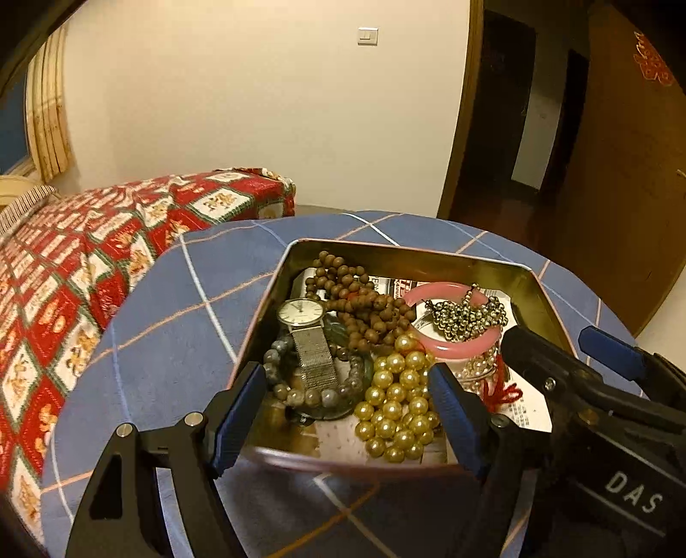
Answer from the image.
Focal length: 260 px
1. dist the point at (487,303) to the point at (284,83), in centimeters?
132 centimetres
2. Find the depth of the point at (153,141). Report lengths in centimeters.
115 centimetres
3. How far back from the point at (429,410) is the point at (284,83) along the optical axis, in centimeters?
80 centimetres
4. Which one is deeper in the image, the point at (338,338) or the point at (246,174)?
The point at (246,174)
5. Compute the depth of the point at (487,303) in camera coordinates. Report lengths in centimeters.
17 centimetres
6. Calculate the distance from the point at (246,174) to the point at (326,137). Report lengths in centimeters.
81 centimetres
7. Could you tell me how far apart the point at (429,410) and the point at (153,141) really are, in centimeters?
196 centimetres
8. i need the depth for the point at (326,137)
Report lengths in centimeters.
111 centimetres
